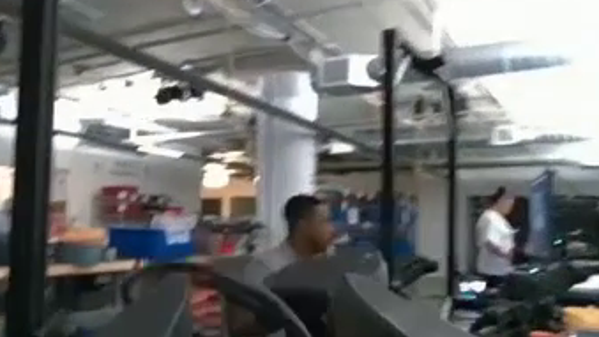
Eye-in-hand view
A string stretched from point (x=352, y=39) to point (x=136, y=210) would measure 1.8 m.
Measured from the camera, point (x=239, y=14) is 3.3 m away.
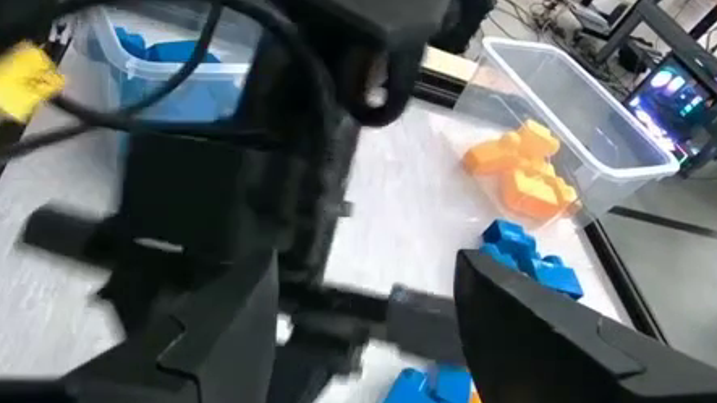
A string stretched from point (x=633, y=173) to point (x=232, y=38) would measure 0.5 m.
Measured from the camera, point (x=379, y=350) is 0.5 m away.
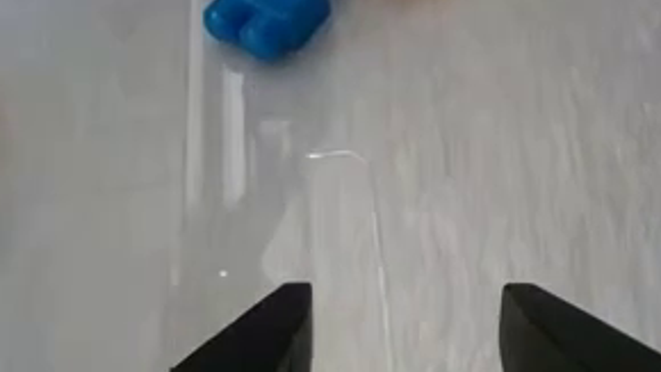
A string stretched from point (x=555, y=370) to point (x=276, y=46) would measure 0.4 m.
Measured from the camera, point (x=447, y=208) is 0.4 m away.
